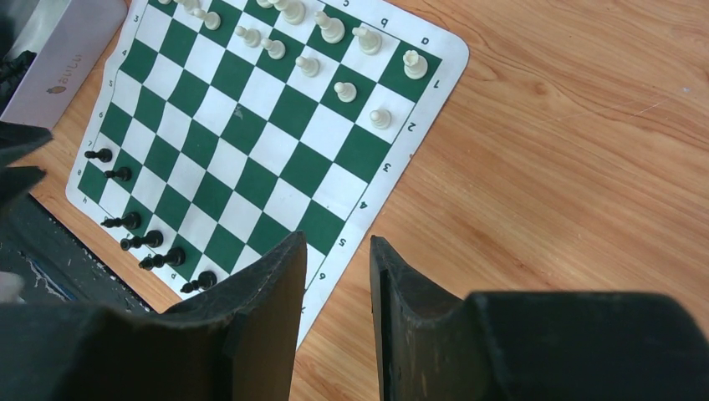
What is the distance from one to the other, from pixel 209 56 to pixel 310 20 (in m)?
0.11

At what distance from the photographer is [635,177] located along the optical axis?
23.7cm

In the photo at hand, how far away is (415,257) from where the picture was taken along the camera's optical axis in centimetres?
28.9

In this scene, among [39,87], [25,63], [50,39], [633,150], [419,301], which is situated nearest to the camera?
[419,301]

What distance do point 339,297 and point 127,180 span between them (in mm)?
263

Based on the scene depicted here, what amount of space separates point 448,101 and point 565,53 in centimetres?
8.3

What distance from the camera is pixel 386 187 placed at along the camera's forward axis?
0.29 meters

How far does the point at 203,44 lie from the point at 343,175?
0.19 metres

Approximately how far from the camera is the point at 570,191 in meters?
0.25

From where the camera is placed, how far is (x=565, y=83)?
0.25m

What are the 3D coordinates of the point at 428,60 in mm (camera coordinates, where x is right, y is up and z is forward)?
(60, 106, 275)

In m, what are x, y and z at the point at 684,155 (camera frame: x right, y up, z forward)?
(0.213, 0.027, 0.227)

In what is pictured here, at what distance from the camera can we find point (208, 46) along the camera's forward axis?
1.118ft

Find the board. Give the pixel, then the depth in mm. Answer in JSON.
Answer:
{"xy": [251, 133], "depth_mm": 330}

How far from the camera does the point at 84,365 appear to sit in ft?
0.11

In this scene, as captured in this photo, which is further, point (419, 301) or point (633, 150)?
point (633, 150)

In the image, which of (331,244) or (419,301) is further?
(331,244)

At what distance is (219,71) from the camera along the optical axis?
338 mm
